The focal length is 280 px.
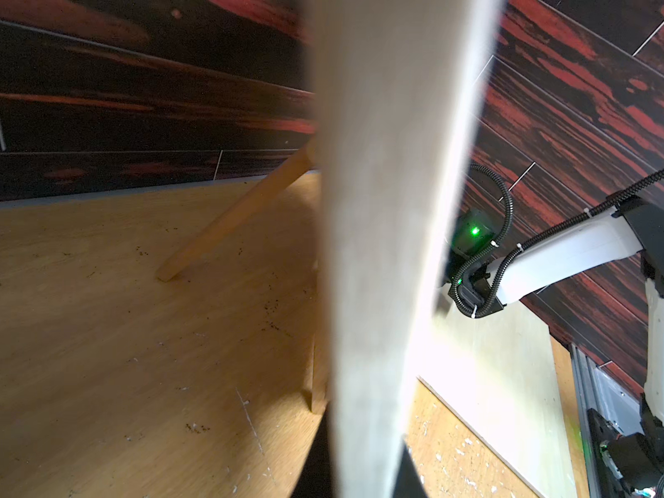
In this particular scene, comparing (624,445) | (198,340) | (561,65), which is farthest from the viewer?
(561,65)

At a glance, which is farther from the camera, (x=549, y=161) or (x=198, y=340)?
(x=549, y=161)

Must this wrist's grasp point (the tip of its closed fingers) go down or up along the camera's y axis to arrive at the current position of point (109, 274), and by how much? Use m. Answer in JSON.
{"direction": "up", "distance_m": 0.028}

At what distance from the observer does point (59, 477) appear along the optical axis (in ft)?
0.636

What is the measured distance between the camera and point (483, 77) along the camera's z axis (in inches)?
24.70

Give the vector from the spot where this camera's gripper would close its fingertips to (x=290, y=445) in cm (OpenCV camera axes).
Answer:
(-4.5, 11.9, 16.5)

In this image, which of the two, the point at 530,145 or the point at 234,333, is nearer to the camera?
the point at 234,333

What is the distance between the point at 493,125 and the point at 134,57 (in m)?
0.684

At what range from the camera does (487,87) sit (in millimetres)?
628

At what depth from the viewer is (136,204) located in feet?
1.203

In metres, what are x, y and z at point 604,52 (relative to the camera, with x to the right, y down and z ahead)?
(0.526, -0.356, 0.503)

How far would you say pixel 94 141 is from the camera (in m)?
0.319

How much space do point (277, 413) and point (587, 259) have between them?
415mm

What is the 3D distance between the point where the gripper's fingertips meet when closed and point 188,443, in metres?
0.206

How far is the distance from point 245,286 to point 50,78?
0.246 meters

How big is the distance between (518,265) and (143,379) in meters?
0.455

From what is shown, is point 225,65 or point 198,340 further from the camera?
point 225,65

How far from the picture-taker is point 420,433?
0.325 meters

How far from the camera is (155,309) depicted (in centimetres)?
29.0

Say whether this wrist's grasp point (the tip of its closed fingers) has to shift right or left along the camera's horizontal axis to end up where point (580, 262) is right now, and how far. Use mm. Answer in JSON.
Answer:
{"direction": "right", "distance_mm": 322}

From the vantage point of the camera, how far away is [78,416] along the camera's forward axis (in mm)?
217

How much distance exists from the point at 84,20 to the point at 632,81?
32.40 inches

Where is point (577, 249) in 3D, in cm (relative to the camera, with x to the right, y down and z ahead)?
(32.3, 0.1, 34.2)

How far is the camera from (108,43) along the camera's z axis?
272 mm

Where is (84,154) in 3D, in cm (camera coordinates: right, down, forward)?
(-26.3, -9.5, 32.1)

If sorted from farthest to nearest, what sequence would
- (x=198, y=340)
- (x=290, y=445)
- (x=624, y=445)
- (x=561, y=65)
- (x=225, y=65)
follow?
(x=561, y=65) → (x=624, y=445) → (x=225, y=65) → (x=198, y=340) → (x=290, y=445)

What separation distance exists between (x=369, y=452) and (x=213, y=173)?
46.3cm
